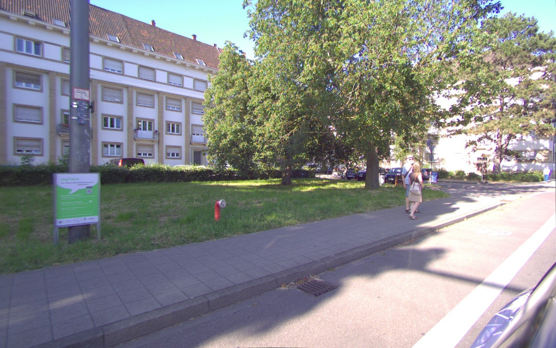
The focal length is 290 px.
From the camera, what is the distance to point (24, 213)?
24.3 feet

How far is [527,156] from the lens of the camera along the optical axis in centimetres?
4092

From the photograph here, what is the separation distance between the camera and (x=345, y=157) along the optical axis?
2714cm

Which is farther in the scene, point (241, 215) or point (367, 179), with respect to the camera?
point (367, 179)

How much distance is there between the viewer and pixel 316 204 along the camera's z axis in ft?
29.8

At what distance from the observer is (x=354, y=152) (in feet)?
70.0

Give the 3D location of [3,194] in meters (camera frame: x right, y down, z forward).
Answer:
(-10.81, 0.90, 11.45)

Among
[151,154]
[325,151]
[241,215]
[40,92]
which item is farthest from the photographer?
[151,154]

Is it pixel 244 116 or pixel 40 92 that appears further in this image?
pixel 40 92

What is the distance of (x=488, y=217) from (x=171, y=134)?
36.3 meters

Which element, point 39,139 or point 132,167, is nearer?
point 132,167

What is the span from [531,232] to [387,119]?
6.53 m

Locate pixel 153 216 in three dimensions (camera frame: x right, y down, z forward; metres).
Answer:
(-3.30, 1.20, 7.85)

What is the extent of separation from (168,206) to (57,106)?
29400 mm

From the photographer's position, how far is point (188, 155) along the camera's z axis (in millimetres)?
39621

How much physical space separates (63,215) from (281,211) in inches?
195

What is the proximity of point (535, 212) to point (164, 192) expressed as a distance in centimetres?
1401

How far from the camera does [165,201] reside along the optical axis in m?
10.2

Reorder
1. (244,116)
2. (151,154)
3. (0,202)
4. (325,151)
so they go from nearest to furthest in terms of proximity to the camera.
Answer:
(0,202) < (244,116) < (325,151) < (151,154)

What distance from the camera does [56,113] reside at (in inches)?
1182

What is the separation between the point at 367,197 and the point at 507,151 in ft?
118

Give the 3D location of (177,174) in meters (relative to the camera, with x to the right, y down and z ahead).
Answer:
(-7.33, 0.24, 21.69)

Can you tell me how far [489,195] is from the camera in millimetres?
14920
